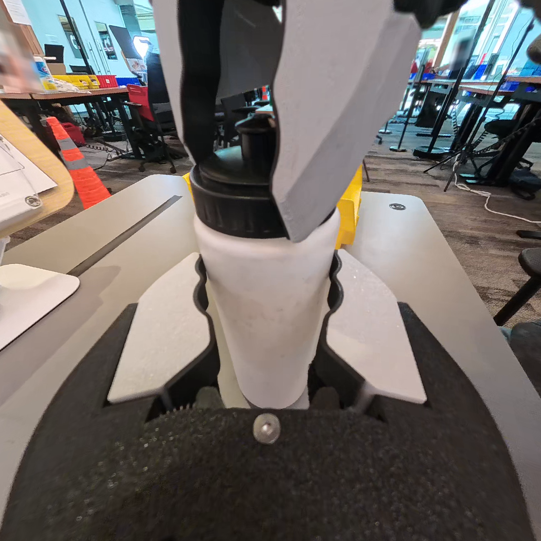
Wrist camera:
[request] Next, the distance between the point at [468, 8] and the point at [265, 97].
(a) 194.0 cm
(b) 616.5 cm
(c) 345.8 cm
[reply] (c) 345.8 cm
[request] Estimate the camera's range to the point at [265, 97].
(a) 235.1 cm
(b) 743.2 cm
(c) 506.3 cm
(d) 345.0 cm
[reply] (d) 345.0 cm
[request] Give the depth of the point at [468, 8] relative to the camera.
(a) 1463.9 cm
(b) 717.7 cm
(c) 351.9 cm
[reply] (c) 351.9 cm
